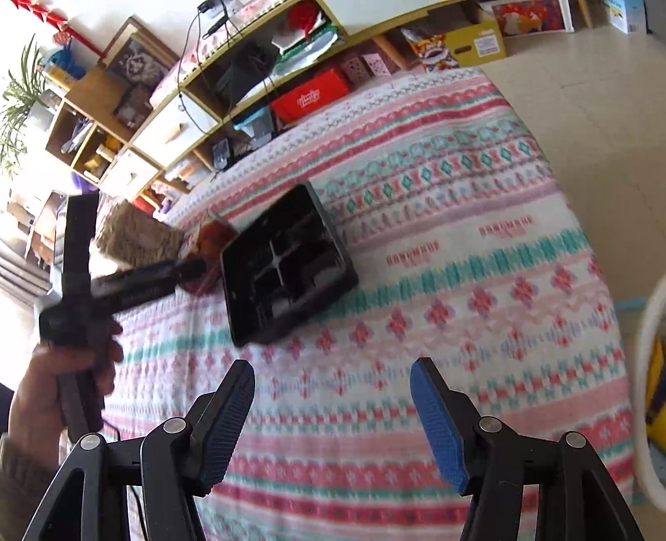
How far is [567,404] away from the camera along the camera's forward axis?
0.116 metres

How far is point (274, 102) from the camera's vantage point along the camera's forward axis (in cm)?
91.5

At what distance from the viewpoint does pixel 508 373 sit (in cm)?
14.5

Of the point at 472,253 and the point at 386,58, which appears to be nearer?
the point at 472,253

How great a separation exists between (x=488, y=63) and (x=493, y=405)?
3.236 ft

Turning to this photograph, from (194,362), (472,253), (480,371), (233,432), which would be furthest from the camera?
(194,362)

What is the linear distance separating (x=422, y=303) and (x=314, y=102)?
3.273 feet

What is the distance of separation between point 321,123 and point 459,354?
0.319 metres

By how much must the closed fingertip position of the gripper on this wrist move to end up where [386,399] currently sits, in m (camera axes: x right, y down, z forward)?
(0.036, 0.046, 0.051)

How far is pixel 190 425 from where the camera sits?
6.9 centimetres

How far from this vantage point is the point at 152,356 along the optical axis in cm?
36.4

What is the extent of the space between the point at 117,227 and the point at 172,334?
0.554 ft

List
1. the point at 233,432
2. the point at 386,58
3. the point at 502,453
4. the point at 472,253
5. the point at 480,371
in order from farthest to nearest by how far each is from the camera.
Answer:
the point at 386,58, the point at 472,253, the point at 480,371, the point at 233,432, the point at 502,453

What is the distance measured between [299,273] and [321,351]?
0.068 m

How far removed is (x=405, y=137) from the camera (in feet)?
0.842

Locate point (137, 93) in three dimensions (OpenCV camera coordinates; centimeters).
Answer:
(-77.3, -73.2, 80.6)

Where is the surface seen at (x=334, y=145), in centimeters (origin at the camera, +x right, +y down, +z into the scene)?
(0.4, -14.9, 31.0)

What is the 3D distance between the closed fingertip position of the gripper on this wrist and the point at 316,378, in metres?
0.097

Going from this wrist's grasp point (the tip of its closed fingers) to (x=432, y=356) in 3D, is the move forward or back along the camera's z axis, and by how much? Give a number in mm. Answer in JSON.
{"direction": "forward", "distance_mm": 47}

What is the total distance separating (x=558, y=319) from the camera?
5.48 inches

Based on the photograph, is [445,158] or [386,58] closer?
[445,158]

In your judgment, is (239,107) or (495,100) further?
(239,107)

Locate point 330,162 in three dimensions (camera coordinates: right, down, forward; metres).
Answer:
(-0.001, -0.124, 0.301)

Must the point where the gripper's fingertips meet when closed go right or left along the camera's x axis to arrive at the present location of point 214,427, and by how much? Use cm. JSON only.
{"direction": "left", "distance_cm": 3.5}

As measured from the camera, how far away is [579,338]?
12.7cm

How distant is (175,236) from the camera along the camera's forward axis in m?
0.393

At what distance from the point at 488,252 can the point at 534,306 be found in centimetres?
5.0
